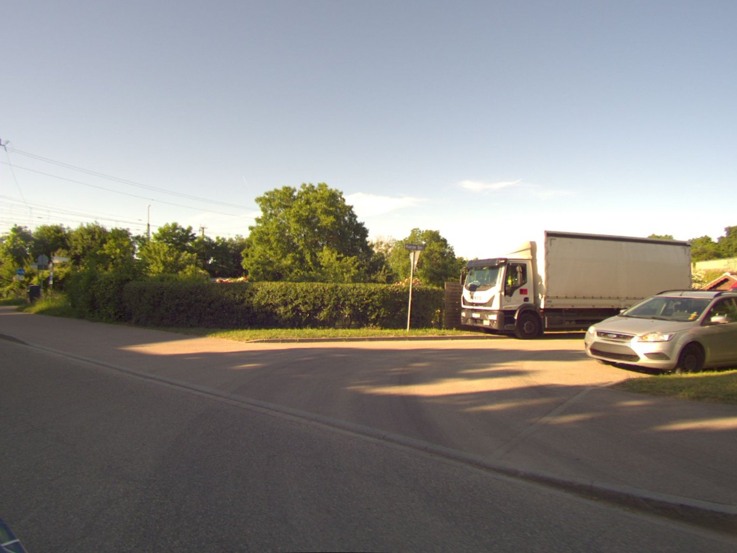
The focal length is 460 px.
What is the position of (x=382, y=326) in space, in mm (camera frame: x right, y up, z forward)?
(463, -1735, 16704)

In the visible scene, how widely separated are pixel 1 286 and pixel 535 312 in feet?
178

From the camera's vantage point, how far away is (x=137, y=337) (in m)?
15.0

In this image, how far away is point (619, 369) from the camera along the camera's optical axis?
9.23 m

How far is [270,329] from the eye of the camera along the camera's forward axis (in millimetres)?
16332

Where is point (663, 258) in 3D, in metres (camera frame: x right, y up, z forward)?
(11.15, 0.65, 18.26)

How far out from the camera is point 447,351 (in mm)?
12259

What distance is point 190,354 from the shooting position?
1128cm

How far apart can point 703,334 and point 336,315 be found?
10570 mm

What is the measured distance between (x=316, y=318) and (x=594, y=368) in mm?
9529

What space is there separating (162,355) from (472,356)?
24.6 ft

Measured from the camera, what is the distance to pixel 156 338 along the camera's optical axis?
14.6 meters

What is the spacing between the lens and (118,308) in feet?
58.9

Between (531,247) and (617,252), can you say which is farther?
(617,252)

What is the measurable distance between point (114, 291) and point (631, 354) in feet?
58.7

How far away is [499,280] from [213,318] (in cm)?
1070

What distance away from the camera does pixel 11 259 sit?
55032mm

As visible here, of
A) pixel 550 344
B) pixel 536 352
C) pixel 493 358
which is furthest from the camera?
pixel 550 344

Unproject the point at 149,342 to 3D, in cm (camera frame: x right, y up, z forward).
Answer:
(-679, -198, 1378)

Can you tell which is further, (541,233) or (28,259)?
(28,259)

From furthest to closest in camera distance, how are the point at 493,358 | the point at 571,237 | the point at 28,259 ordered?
1. the point at 28,259
2. the point at 571,237
3. the point at 493,358

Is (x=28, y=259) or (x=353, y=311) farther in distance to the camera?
(x=28, y=259)

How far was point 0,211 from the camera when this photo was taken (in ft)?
199
